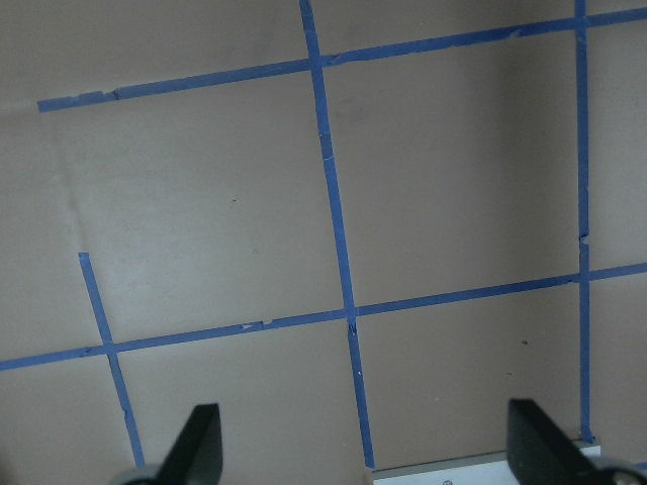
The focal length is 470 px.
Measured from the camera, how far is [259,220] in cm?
45.0

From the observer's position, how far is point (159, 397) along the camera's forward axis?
492 millimetres

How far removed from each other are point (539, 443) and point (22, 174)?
1.547 feet

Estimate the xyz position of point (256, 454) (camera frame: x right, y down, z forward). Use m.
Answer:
(-0.076, 0.231, 0.512)

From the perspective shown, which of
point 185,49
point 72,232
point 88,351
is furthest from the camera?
point 88,351

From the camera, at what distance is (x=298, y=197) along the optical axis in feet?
1.460

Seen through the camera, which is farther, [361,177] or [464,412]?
[464,412]

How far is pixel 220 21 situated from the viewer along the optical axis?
40.6 cm

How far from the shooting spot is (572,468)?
0.109 meters

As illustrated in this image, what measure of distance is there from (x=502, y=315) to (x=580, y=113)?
0.679ft

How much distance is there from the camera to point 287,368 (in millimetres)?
488

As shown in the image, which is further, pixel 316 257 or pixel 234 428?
pixel 234 428

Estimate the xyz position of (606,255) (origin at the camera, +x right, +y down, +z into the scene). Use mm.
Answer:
(279, 13, 468)

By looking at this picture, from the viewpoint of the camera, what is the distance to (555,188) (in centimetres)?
45.0

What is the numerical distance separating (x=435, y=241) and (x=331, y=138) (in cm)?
14.2

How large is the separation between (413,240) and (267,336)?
0.579ft

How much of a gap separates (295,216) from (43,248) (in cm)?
24.3

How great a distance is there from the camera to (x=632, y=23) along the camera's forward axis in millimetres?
415

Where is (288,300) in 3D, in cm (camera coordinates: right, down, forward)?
(-3.7, 5.8, 47.0)

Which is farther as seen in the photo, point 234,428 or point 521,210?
point 234,428

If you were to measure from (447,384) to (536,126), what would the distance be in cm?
27.3

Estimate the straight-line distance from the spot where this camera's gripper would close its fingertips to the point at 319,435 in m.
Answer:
0.381

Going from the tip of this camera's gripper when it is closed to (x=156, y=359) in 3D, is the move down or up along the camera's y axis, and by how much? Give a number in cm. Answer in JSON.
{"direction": "down", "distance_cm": 6.2}

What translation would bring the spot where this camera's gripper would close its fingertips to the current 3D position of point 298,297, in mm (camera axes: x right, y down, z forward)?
(-39, -3, 309)

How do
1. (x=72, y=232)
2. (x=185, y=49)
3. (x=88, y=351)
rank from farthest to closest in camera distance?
(x=88, y=351) → (x=72, y=232) → (x=185, y=49)

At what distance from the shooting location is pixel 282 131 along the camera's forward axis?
1.411 feet

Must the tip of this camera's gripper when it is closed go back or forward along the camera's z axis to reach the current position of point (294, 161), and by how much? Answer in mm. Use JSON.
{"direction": "forward", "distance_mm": 277}
